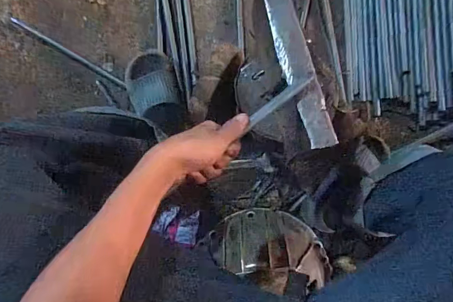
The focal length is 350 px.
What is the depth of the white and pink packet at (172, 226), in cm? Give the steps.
Edge pixels: (154, 221), (198, 231)
Actual span: about 10.7 cm
Span in pixels = sqrt((198 - 154)^2 + (231 - 221)^2) = 45 px
Distance from the camera = focal length * actual span / span in pixels = 350 * 10.7 / 45 = 83.2 cm
